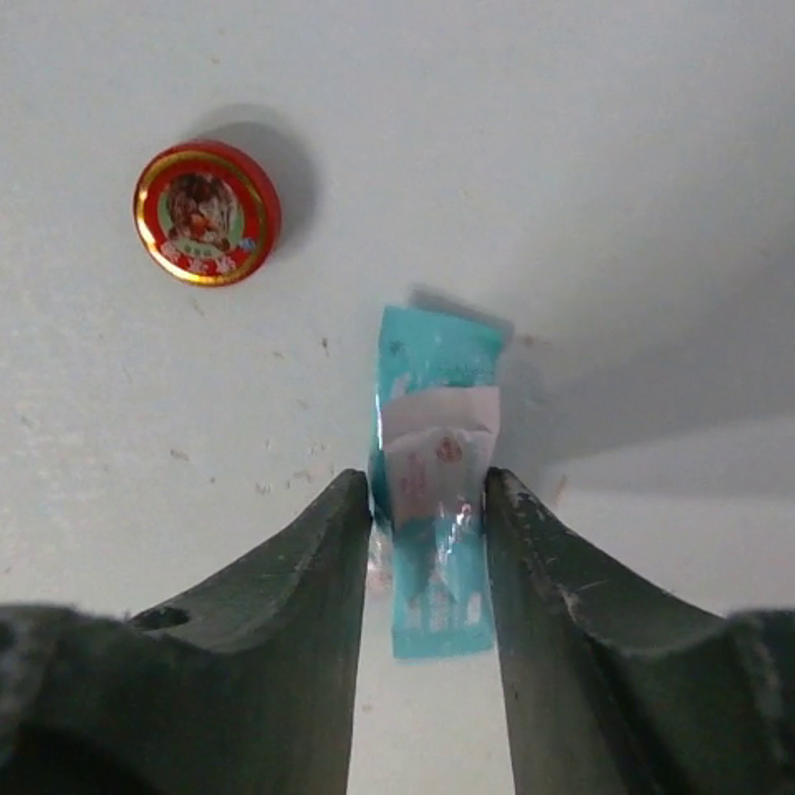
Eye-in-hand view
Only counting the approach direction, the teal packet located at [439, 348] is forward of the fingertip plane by 15 mm.
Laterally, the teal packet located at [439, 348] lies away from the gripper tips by 3 mm to the right.
